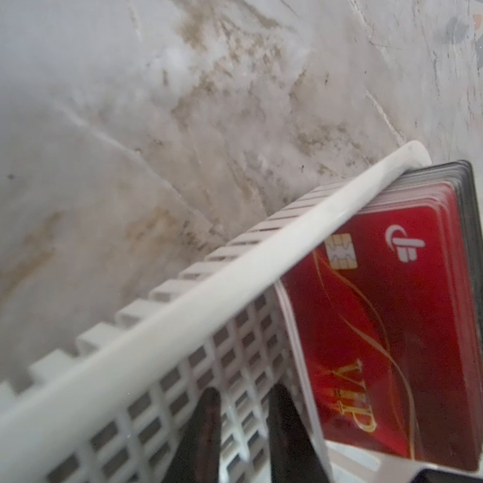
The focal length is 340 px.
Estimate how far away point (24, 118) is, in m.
0.071
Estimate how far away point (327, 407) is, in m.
0.121
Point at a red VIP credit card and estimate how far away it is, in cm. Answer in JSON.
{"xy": [378, 291], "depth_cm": 9.8}
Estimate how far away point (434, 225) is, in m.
0.085
